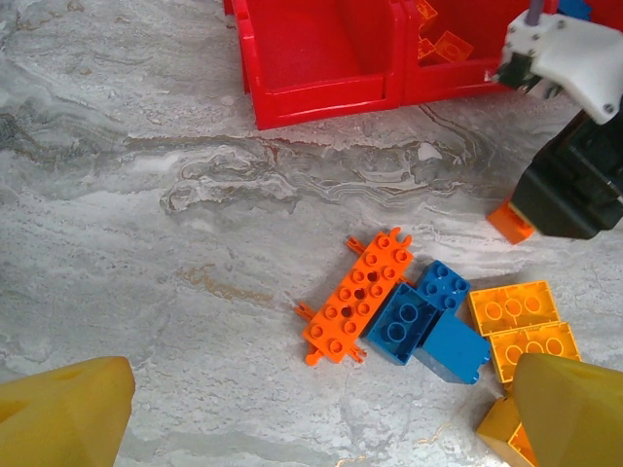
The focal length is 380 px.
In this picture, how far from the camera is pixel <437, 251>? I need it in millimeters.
Approximately 305 millimeters.
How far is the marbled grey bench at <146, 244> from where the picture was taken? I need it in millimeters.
The marbled grey bench at <146, 244> sits about 278 millimeters away.
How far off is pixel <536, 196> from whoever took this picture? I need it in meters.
Close to 0.250 meters.
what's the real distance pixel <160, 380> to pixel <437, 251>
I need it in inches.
Somewhere around 8.8 inches.
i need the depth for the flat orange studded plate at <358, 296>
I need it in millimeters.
Approximately 270 millimeters.
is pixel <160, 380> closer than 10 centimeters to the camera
No.
